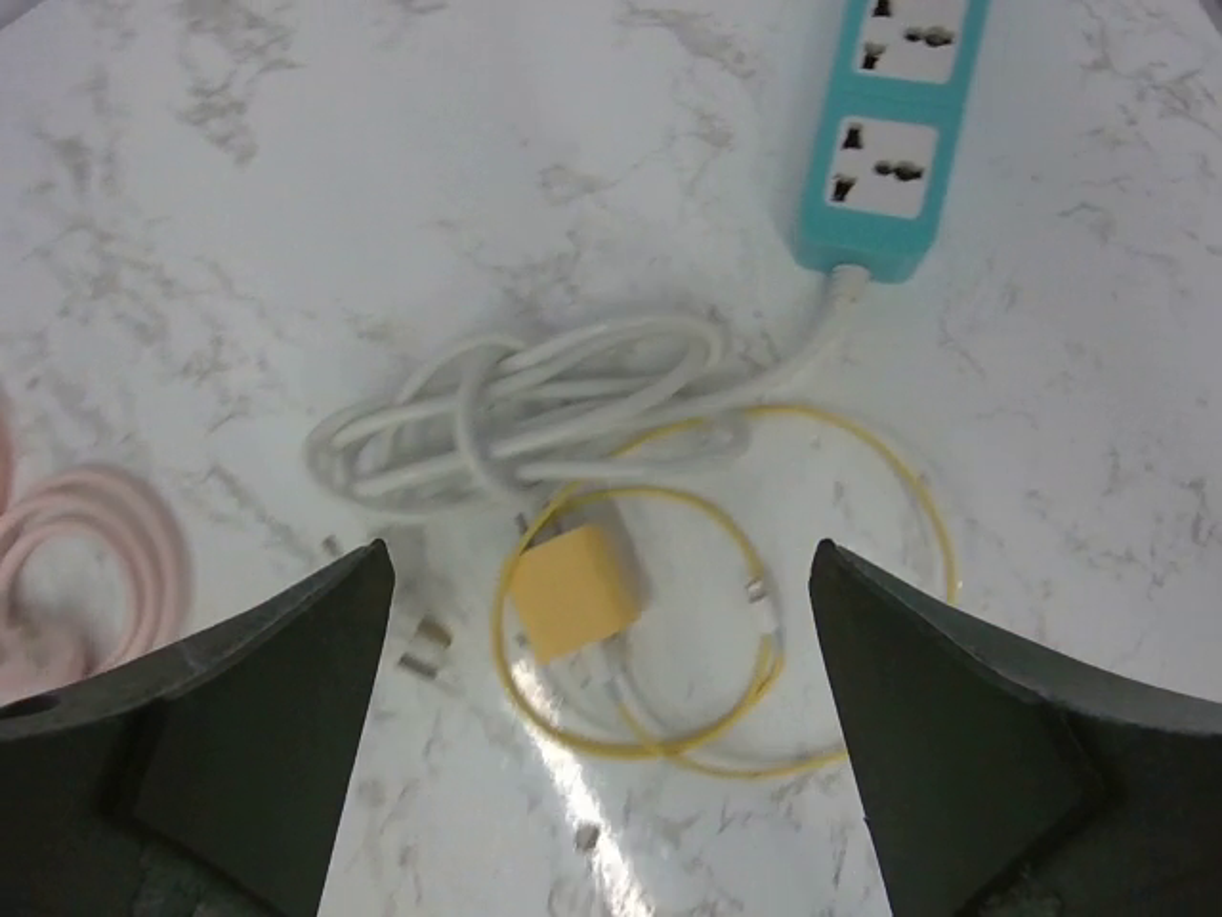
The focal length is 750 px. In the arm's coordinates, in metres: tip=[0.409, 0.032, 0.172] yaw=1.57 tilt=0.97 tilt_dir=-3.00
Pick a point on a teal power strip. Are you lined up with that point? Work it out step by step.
Teal power strip: pixel (905, 58)
Going straight down, the gripper lands at: (680, 546)
Gap right in the picture ~ 0.087 m
Gap up in the picture ~ 0.175 m
Picture right, in the arm's axes = (cos(yaw), sin(yaw)) = (cos(1.57), sin(1.57)) = (0.001, 1.000)
Picture up, in the arm's axes = (-sin(yaw), cos(yaw)) = (-1.000, 0.001)
Move = gap right * picture right + gap up * picture up = 0.087 * (0.001, 1.000) + 0.175 * (-1.000, 0.001) = (-0.175, 0.087) m
Goal = tip + move = (0.409, 0.032) + (-0.175, 0.087) = (0.234, 0.119) m
Distance to move = sqrt((-0.175)**2 + 0.087**2) = 0.195 m
Lined up (within 0.02 m)? 0.195 >= 0.02, so no
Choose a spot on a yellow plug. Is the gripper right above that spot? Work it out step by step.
Yellow plug: pixel (569, 591)
Going straight down, the gripper lands at: (680, 546)
Gap right in the picture ~ -0.039 m
Gap up in the picture ~ -0.016 m
Picture right, in the arm's axes = (cos(yaw), sin(yaw)) = (cos(1.57), sin(1.57)) = (0.001, 1.000)
Picture up, in the arm's axes = (-sin(yaw), cos(yaw)) = (-1.000, 0.001)
Move = gap right * picture right + gap up * picture up = -0.039 * (0.001, 1.000) + (-0.016) * (-1.000, 0.001) = (0.016, -0.039) m
Goal = tip + move = (0.409, 0.032) + (0.016, -0.039) = (0.425, -0.007) m
Distance to move = sqrt(0.016**2 + (-0.039)**2) = 0.042 m
Lined up (within 0.02 m)? 0.042 >= 0.02, so no
